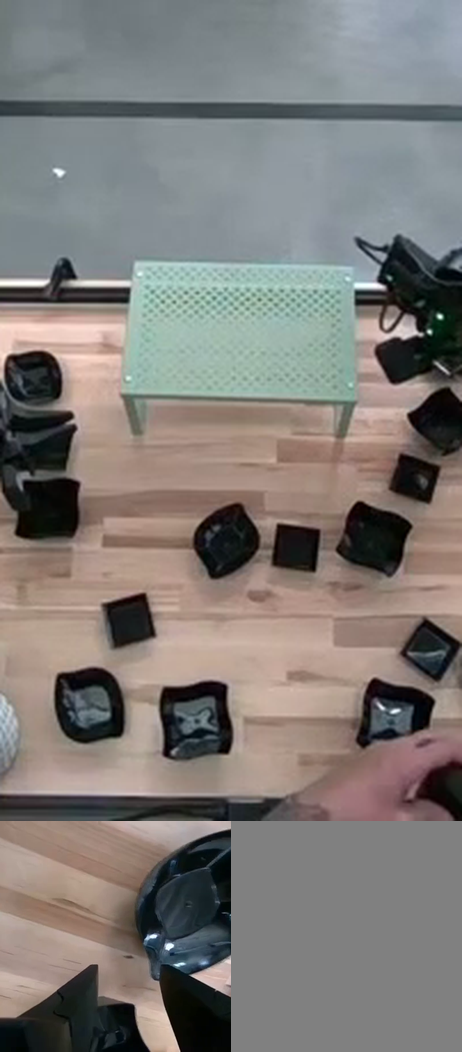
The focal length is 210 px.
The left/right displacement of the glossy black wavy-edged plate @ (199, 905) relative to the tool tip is 0.05 meters right.
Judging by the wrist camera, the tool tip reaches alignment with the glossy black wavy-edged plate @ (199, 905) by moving up.
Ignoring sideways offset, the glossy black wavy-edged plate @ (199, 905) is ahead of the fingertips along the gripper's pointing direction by 0.05 meters.
